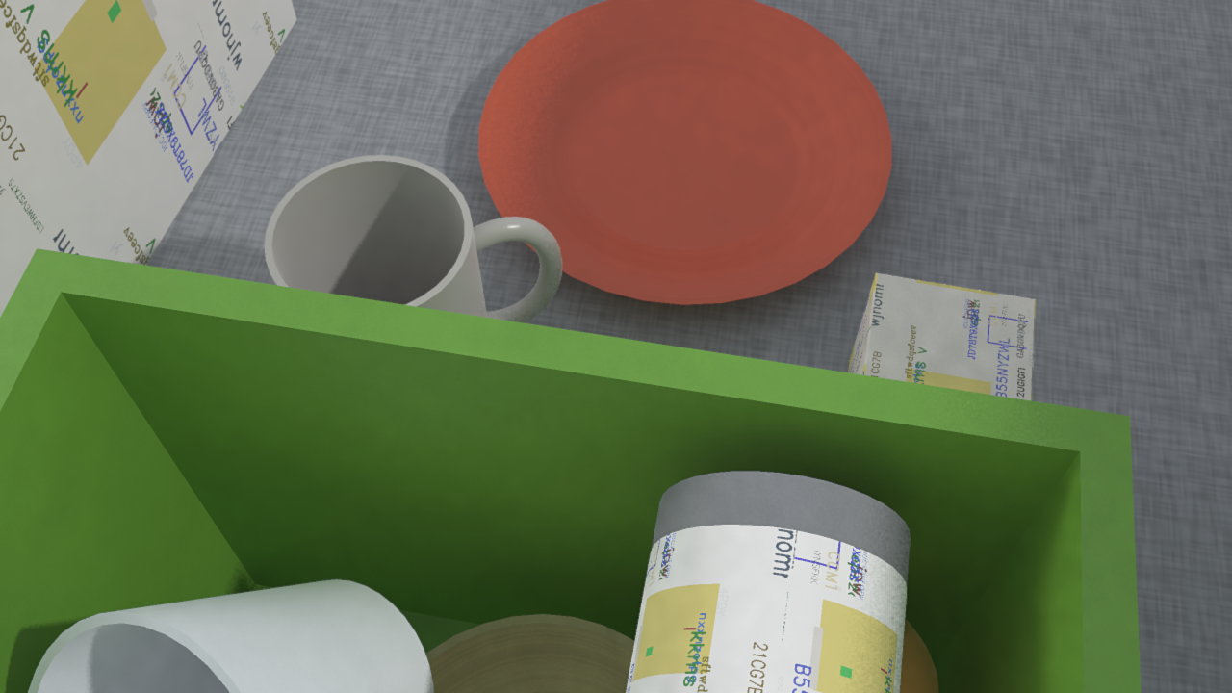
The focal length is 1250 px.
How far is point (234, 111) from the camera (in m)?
0.665
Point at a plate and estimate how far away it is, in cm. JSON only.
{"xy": [687, 147], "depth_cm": 65.4}
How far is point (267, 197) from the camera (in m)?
0.642
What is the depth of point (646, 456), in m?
0.363
